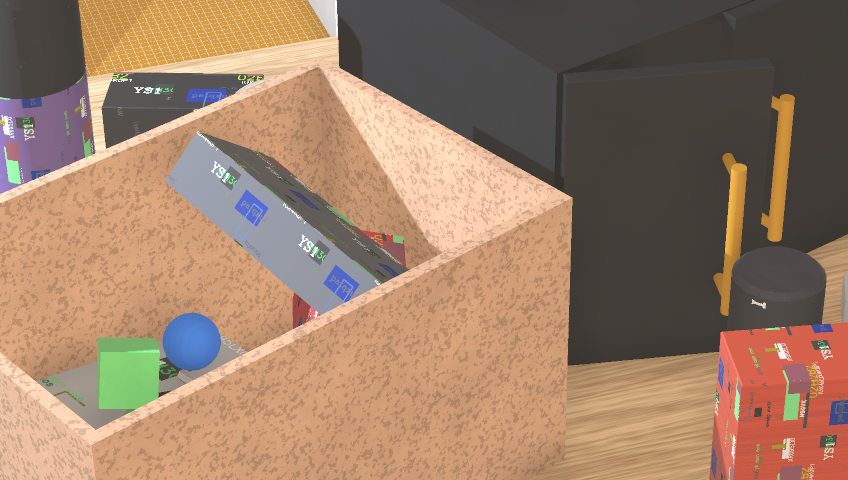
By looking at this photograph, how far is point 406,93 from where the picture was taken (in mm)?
1693

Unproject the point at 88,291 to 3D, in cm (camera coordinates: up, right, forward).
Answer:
(-3.6, -23.4, 152.1)

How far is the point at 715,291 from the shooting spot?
1.621m

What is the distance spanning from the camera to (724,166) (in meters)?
1.560

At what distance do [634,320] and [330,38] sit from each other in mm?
576

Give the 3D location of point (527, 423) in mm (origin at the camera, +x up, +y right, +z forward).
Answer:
(-126, 71, 1504)

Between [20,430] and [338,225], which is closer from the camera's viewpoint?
[20,430]

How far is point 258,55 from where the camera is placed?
205.5 cm

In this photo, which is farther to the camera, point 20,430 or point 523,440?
point 523,440

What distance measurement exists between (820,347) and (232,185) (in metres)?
0.402

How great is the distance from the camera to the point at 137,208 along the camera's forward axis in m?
1.520

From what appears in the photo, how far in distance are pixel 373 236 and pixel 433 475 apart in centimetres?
18.9

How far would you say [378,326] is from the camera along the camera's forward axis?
4.434ft

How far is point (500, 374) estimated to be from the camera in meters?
1.459

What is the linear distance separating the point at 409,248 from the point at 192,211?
15.9 cm

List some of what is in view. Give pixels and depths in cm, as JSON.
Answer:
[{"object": "box", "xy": [281, 222], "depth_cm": 142.9}, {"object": "cube", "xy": [127, 372], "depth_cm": 143.2}]

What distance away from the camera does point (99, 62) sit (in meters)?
3.619
